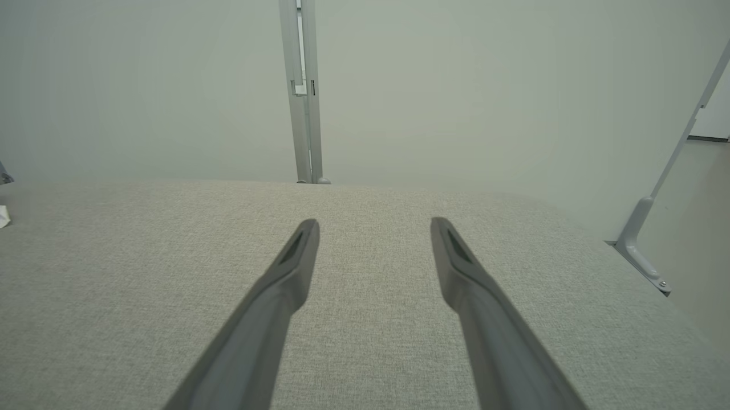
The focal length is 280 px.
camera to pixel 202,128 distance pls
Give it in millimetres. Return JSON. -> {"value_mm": 681}
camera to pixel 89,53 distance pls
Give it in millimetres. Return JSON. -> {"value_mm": 596}
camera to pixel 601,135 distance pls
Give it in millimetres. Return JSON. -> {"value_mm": 701}
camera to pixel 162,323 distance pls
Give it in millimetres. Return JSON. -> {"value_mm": 223}
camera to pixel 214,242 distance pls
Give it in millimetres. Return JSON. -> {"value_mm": 314}
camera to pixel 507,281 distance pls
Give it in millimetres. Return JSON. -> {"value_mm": 286}
